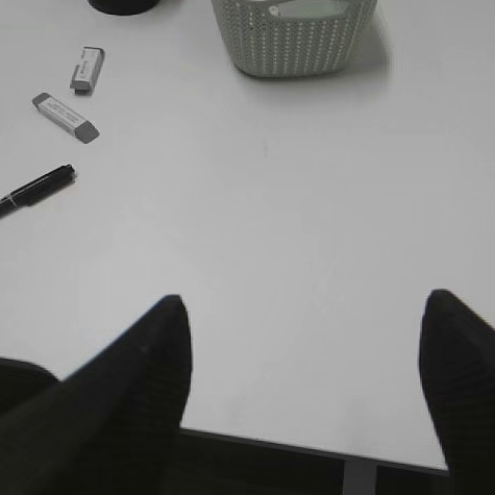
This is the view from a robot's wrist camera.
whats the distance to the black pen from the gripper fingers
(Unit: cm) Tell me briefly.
Looks like 34.3 cm.
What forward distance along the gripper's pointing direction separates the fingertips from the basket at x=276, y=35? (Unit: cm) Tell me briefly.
37.0 cm.
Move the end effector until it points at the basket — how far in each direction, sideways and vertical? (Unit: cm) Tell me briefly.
Roughly 2.1 cm left and 3.9 cm up.
